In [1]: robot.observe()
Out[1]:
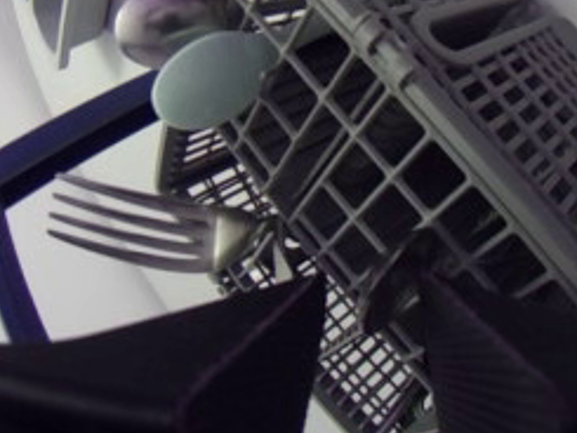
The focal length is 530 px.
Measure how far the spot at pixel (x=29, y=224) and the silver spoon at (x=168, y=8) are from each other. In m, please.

0.646 m.

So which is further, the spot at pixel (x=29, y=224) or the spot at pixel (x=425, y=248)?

The spot at pixel (x=29, y=224).

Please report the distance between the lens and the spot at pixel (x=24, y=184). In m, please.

0.143 m.

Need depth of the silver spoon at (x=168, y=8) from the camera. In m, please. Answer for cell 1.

0.139 m.

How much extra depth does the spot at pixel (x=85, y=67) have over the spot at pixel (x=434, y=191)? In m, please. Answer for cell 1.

0.433 m.

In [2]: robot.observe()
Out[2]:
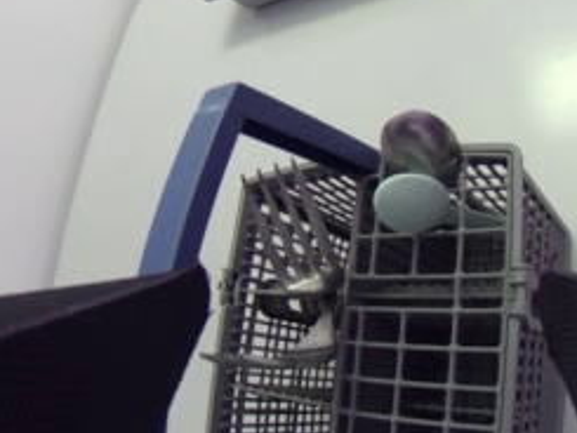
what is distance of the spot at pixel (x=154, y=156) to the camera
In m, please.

0.576 m.

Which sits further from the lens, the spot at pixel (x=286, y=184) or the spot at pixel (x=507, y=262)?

The spot at pixel (x=286, y=184).

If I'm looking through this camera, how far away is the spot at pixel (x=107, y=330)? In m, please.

0.074 m.

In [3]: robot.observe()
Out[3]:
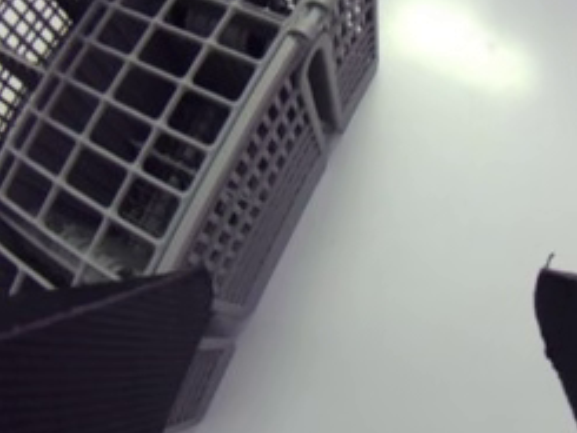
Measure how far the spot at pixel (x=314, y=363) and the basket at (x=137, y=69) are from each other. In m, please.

0.153 m.

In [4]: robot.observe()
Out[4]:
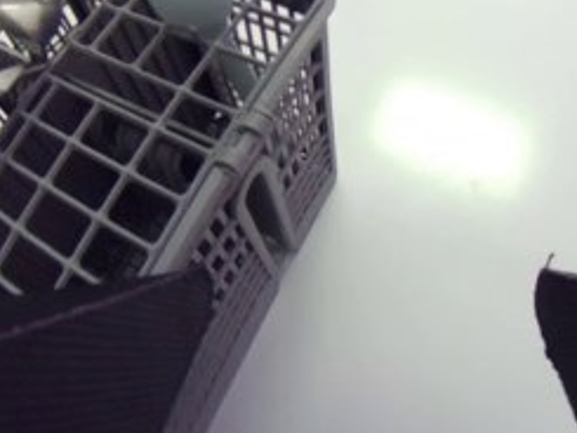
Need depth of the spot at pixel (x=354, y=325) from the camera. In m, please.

0.233 m.

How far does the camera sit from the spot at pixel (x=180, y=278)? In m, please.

0.098 m.

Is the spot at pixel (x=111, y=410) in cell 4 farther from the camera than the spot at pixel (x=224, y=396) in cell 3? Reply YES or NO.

NO.

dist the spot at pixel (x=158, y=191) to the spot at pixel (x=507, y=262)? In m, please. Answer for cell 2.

0.427 m.

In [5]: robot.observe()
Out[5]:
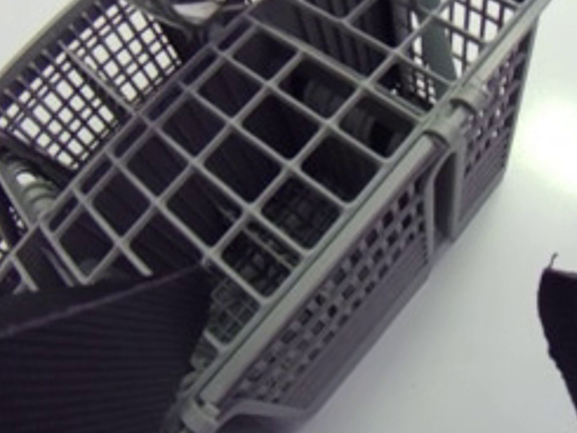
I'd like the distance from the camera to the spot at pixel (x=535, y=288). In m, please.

0.215 m.

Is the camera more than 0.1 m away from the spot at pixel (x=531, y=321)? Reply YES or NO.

YES.

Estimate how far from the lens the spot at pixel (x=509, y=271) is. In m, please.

0.222 m.

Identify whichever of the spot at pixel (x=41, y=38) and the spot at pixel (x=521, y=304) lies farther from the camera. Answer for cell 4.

The spot at pixel (x=521, y=304).

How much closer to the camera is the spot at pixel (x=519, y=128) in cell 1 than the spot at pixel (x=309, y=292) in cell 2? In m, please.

0.077 m.

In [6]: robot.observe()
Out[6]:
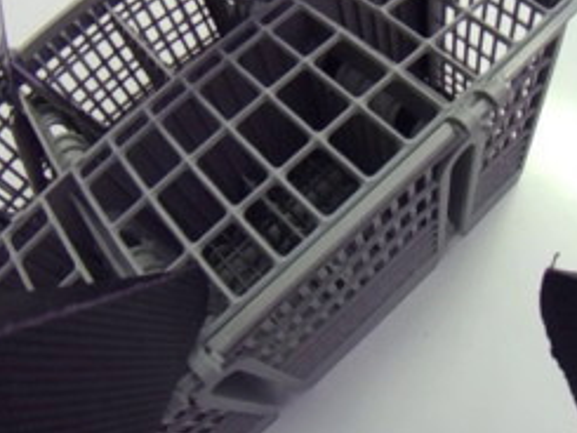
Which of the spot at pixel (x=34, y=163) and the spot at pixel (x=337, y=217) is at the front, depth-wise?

The spot at pixel (x=337, y=217).

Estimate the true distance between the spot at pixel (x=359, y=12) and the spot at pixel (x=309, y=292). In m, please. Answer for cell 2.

0.315 m.

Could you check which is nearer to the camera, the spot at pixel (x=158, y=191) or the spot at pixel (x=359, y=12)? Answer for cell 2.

The spot at pixel (x=359, y=12).

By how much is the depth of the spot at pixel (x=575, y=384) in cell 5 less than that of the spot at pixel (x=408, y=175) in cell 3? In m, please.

0.173 m.

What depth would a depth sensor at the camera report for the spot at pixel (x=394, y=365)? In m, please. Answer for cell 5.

0.220 m.

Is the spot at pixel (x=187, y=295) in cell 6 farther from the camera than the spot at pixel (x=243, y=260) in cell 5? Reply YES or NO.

NO.

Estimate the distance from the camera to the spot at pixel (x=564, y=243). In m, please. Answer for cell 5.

0.219 m.

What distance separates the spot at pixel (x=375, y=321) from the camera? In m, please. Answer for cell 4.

0.232 m.

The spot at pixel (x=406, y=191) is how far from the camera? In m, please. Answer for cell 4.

0.254 m.

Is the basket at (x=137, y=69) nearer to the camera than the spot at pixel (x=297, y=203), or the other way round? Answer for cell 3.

The basket at (x=137, y=69).

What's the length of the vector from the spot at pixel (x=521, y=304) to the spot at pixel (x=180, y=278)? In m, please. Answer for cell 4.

0.180 m.

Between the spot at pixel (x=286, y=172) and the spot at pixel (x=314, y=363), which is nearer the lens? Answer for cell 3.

The spot at pixel (x=286, y=172).

